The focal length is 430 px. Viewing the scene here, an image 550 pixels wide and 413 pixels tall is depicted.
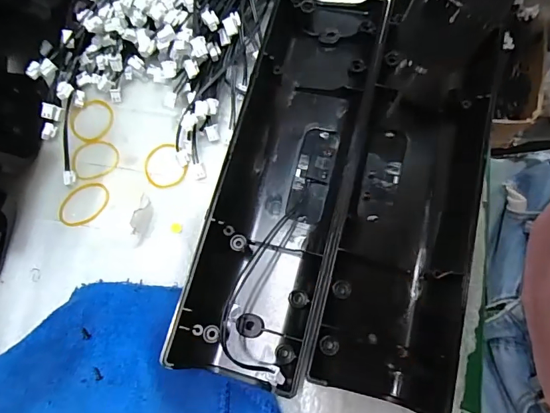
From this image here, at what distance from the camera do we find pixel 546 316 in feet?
1.103

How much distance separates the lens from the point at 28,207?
0.278 metres

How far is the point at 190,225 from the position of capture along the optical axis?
269 mm

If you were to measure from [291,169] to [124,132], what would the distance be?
4.64 inches

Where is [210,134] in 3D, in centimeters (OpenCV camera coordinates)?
(-4.1, -4.7, 27.7)

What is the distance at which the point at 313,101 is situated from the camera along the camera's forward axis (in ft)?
0.902

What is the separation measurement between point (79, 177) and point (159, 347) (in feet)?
0.402

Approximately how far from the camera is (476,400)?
22.9cm

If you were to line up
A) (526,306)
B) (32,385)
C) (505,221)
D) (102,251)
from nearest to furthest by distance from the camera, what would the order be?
(32,385)
(102,251)
(526,306)
(505,221)

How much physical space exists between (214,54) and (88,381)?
0.678ft

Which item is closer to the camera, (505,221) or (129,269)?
(129,269)

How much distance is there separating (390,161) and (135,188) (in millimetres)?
162

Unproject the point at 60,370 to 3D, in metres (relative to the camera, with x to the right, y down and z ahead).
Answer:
(-0.118, 0.090, 0.235)

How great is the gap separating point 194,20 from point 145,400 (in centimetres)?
22.0

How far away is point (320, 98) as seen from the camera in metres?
0.274

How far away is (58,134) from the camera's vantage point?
29.2 cm

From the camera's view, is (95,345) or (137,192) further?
(137,192)

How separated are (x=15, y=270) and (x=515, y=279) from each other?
0.384 metres

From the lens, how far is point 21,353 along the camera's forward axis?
22.6 centimetres

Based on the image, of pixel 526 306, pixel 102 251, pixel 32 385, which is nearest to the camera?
pixel 32 385

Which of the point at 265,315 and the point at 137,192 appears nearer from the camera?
the point at 265,315

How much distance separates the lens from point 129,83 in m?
0.297

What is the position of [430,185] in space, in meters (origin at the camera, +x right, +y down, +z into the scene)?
(0.095, -0.013, 0.262)
